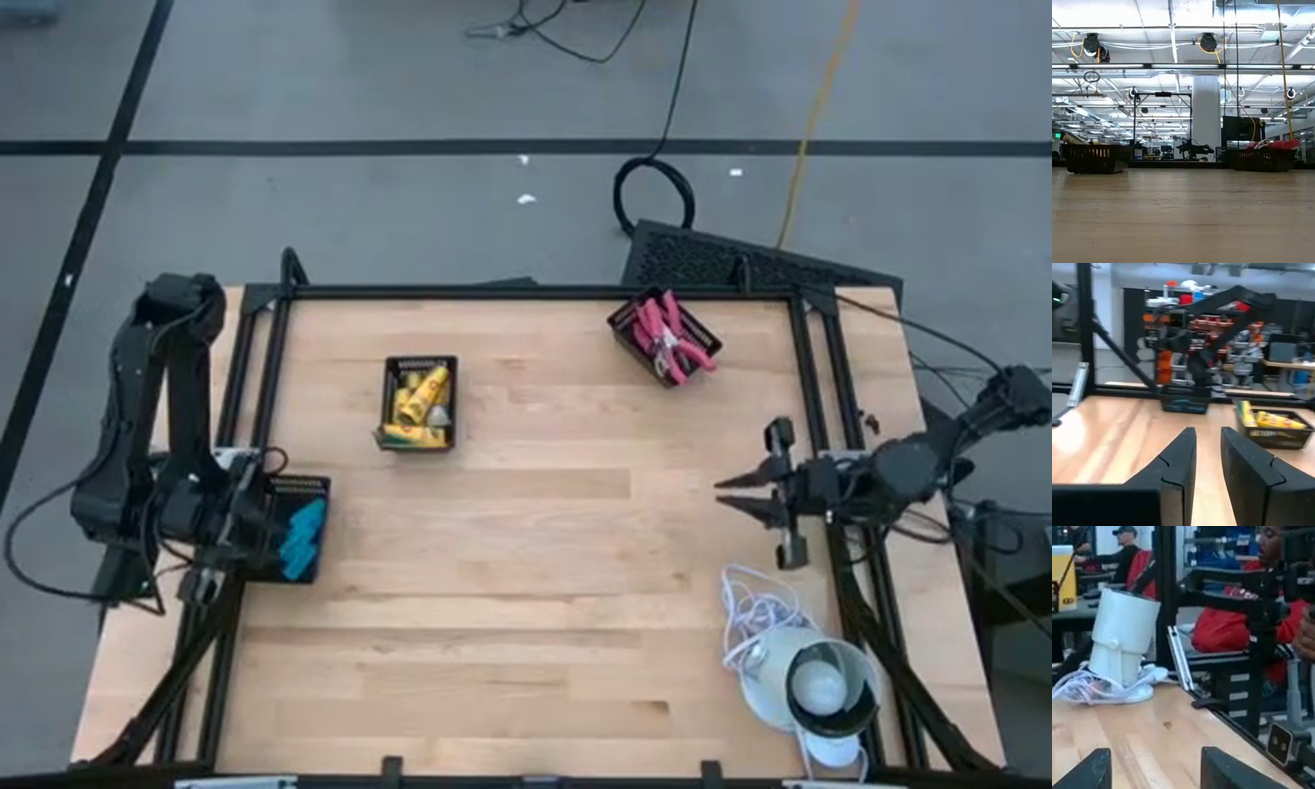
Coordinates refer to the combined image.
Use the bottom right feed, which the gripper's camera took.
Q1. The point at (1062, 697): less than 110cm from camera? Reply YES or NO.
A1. YES

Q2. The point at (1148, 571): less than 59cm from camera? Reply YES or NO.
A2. NO

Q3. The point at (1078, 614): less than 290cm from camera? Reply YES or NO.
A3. YES

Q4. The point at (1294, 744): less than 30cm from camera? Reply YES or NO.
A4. NO

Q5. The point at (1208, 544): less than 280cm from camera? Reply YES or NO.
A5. NO

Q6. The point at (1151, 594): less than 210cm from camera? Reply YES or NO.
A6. YES

